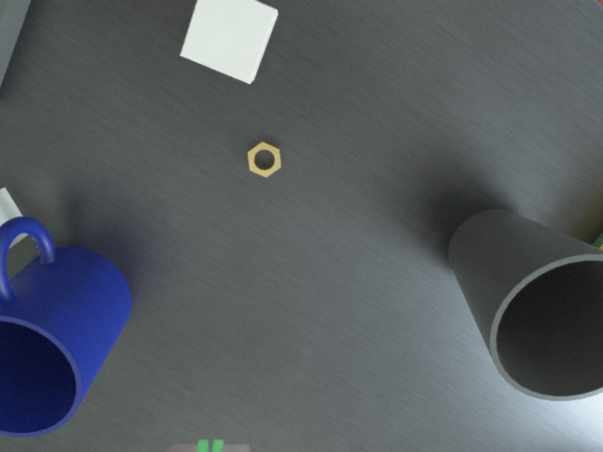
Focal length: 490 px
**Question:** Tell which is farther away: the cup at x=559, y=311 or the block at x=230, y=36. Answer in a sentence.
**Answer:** I'd go with the cup.

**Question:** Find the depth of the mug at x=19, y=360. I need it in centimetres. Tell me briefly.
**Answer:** 30.9 cm from the camera.

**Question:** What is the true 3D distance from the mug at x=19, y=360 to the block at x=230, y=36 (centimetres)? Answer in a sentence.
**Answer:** They're about 24.3 cm apart.

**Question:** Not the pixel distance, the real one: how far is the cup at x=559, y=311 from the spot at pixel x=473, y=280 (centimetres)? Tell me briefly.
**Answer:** Around 6.5 cm.

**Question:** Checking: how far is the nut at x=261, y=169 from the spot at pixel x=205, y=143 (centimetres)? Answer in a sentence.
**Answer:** I get 3.9 cm.

